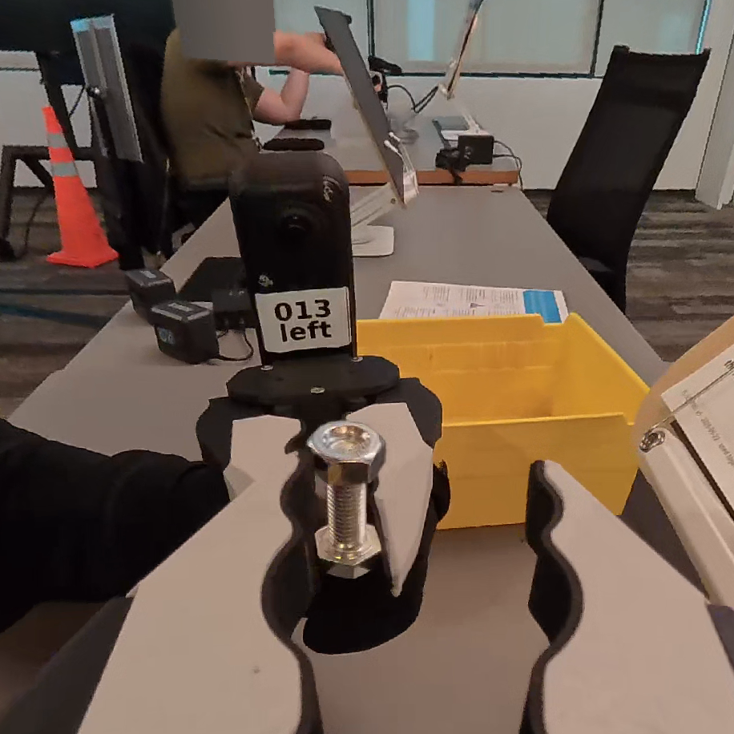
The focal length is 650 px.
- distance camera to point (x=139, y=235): 2451 mm.
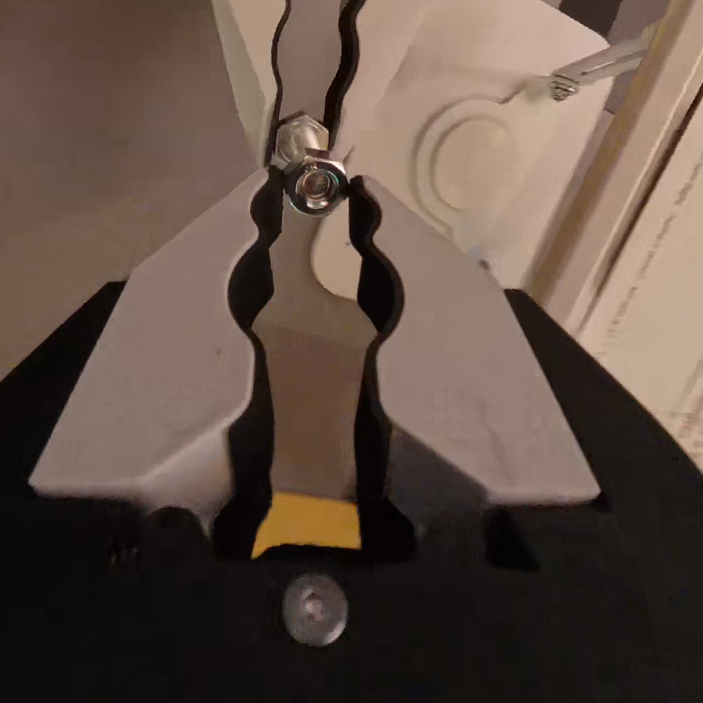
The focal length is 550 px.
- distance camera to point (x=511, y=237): 397 mm.
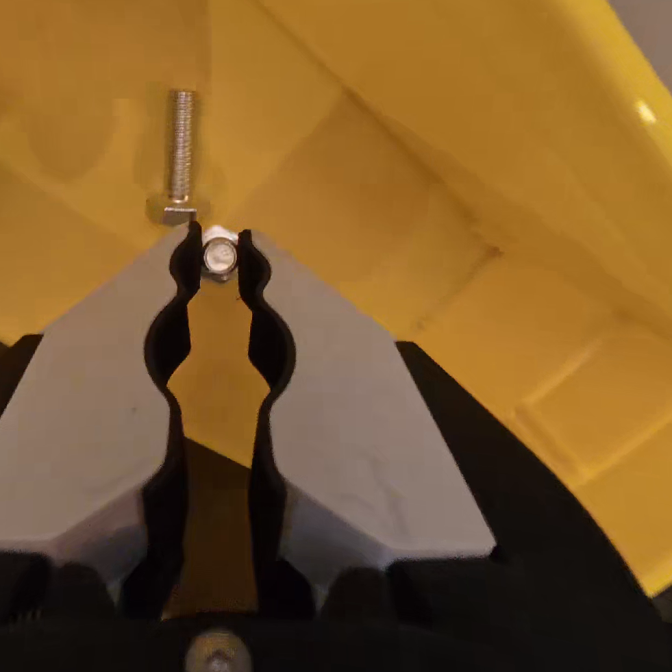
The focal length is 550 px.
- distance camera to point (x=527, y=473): 82 mm.
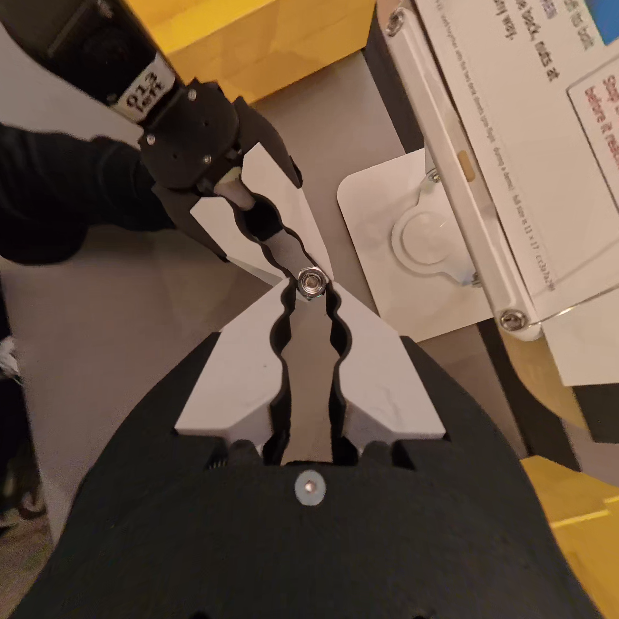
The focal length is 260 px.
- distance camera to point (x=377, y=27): 357 mm.
